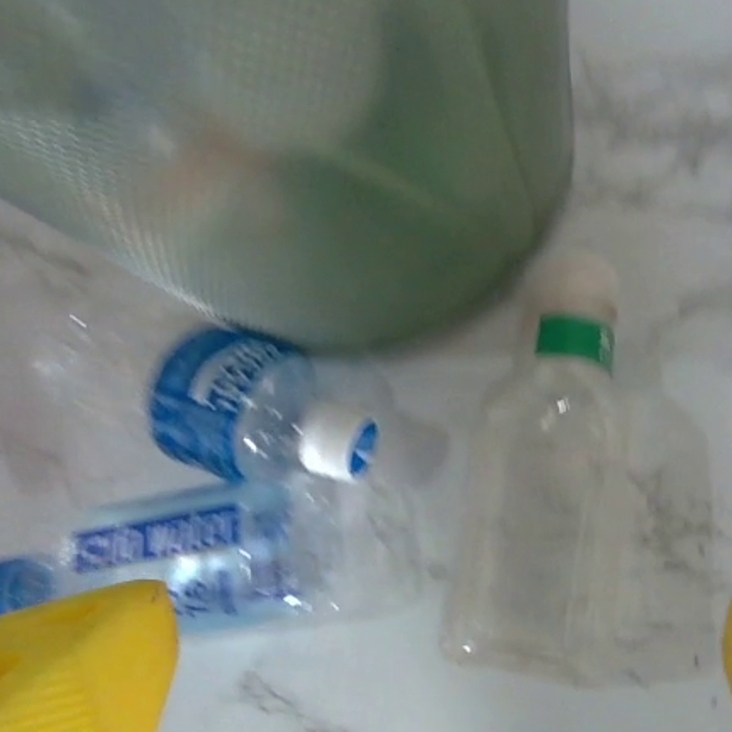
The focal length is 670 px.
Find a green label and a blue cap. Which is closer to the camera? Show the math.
Green label: pixel (573, 336), depth ≈ 26.0 cm
Blue cap: pixel (12, 585), depth ≈ 28.8 cm
Depths: 26.0 < 28.8
Closer to the camera: green label
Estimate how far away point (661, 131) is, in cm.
32.5
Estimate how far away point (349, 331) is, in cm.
29.4
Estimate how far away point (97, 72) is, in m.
0.139
